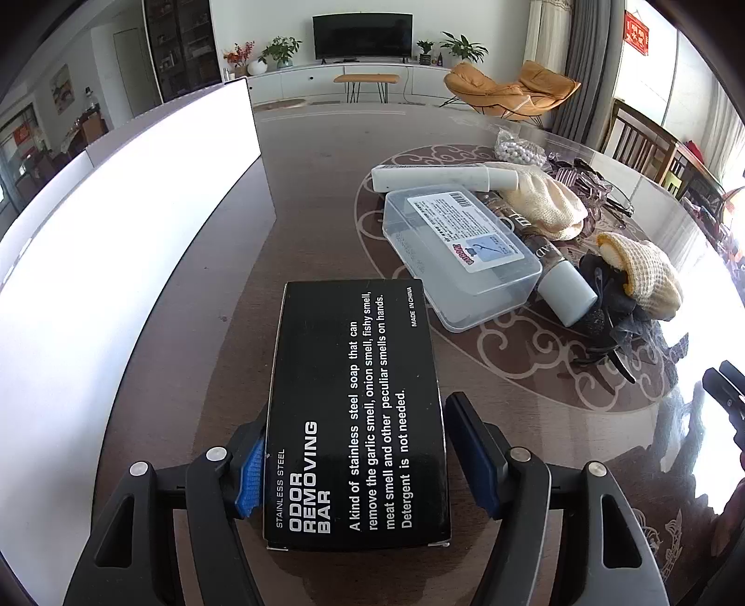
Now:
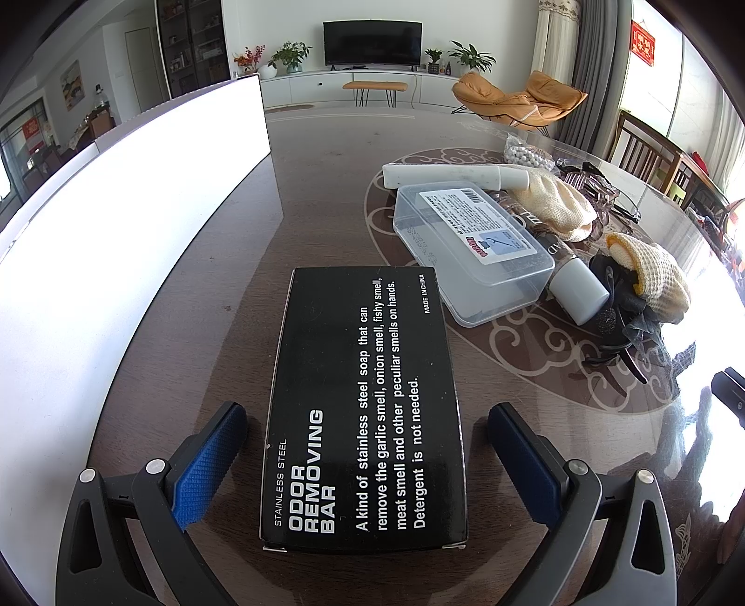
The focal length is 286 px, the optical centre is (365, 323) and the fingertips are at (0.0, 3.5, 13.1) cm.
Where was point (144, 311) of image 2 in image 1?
[143, 323]
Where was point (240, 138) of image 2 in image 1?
[229, 144]
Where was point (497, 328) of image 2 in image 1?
[485, 332]
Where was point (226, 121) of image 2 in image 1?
[214, 129]
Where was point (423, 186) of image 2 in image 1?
[412, 191]
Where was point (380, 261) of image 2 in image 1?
[370, 267]
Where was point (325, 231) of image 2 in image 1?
[315, 238]
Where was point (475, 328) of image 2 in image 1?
[463, 333]
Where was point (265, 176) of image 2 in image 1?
[256, 180]
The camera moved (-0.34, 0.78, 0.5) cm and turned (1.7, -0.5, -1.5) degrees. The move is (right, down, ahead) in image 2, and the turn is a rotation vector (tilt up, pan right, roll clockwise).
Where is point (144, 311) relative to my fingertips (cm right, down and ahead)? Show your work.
Match in image 1: (143, 323)
Lens distortion: significant, but it mostly cancels in the depth
Corrected for the turn = (143, 323) rotated by (-1.7, 0.5, 1.5) degrees = (147, 326)
Parallax in y = 326 − 311 = 15 px
Pixels from centre = 326 − 323 = 3 px
Depth = (focal length × move down − pixels from centre × move ahead) ÷ parallax = (286 × 0.78 − 3 × 0.5) ÷ 15 = (223.08 − 1.5) ÷ 15 = 221.58 ÷ 15 = 14.8 cm
Right of the camera ≈ -14.6 cm
Down from the camera ≈ -0.8 cm
From the fingertips = (right, down, depth) − fingertips = (-14.6, -0.8, 14.8) − (0.0, 3.5, 13.1) = (-14.6, -4.3, 1.7) cm
Would the fingertips close on that exact spot? no
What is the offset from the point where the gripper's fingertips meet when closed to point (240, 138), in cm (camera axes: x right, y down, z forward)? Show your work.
Match in image 1: (229, 144)
Lens distortion: significant, but it mostly cancels in the depth
Corrected for the turn = (229, 144) rotated by (-1.7, 0.5, 1.5) degrees = (239, 153)
Parallax in y = 153 − 138 = 15 px
Pixels from centre = 153 − 323 = -170 px
Depth = (focal length × move down − pixels from centre × move ahead) ÷ parallax = (286 × 0.78 − (-170) × 0.5) ÷ 15 = (223.08 − (-85)) ÷ 15 = 308.08 ÷ 15 = 20.5 cm
Right of the camera ≈ -11.4 cm
Down from the camera ≈ -17.0 cm
From the fingertips = (right, down, depth) − fingertips = (-11.4, -17.0, 20.5) − (0.0, 3.5, 13.1) = (-11.4, -20.5, 7.4) cm
Would the fingertips close on that exact spot? no
